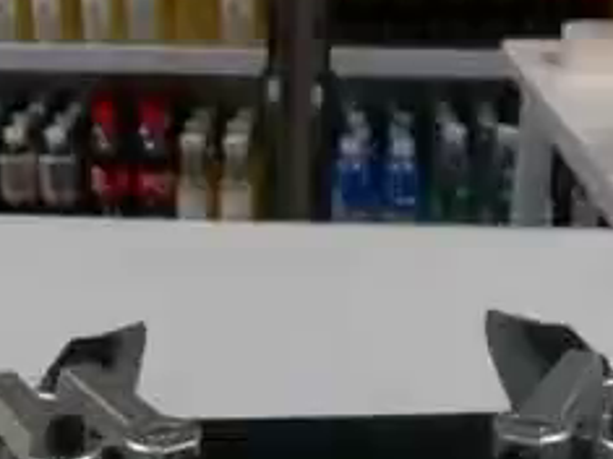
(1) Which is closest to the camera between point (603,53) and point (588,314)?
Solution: point (588,314)
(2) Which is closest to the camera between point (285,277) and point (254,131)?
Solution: point (285,277)
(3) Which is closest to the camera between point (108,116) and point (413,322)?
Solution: point (413,322)
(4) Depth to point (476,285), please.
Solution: 21.1 inches
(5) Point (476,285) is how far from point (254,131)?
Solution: 36.5 inches
